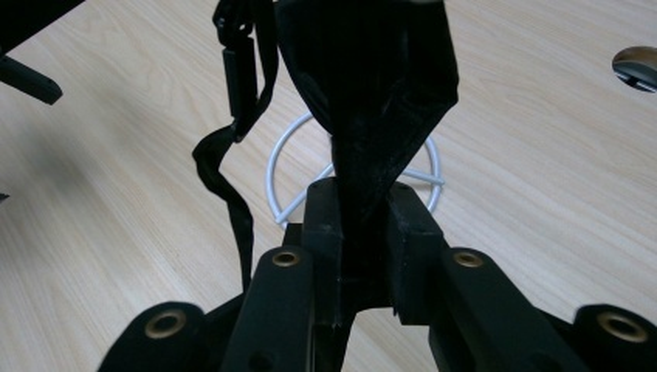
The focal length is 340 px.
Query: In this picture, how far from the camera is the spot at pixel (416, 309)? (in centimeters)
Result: I'd estimate 7.8 cm.
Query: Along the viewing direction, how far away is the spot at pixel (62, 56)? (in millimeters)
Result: Roughly 382 mm from the viewpoint.
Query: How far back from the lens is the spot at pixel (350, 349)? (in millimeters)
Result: Maybe 211 mm.
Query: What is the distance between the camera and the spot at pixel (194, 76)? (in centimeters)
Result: It's 33.7 cm away.
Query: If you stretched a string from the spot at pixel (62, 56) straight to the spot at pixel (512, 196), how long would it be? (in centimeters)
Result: About 48.3 cm, straight-line.
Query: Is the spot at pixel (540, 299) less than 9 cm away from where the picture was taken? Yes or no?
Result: No
